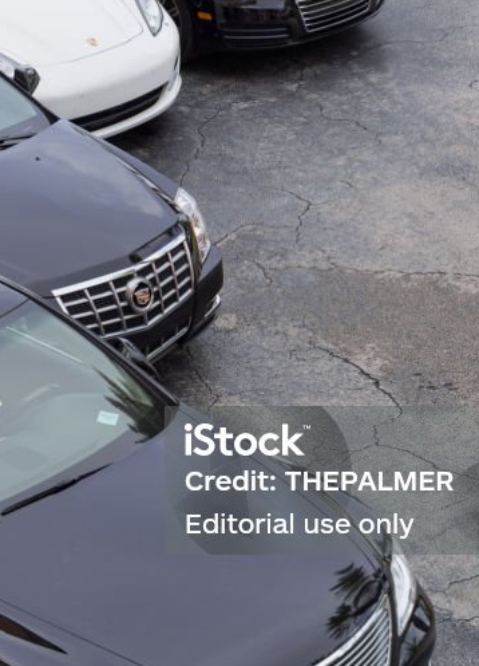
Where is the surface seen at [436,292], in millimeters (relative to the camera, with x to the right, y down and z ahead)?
(1068, -218, 8863)

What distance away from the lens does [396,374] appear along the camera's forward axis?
8.13 m

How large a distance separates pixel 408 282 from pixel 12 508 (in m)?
3.80

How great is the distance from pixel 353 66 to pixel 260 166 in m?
1.75

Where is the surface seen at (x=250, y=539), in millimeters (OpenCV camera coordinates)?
(40, 723, 5798)

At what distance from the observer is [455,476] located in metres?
7.42

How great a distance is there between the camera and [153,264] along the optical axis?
7.84m

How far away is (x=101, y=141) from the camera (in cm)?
872

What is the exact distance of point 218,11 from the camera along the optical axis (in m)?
11.4

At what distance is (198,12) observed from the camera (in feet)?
37.5

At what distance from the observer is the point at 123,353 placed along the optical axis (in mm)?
6871

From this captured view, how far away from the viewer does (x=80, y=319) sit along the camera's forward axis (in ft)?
25.0

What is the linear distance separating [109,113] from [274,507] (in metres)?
4.77

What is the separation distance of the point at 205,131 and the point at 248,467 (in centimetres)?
502

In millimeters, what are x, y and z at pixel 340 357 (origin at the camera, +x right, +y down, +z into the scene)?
(510, 121, 8288)

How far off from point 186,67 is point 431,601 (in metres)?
6.14

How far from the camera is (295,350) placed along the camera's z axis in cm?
837
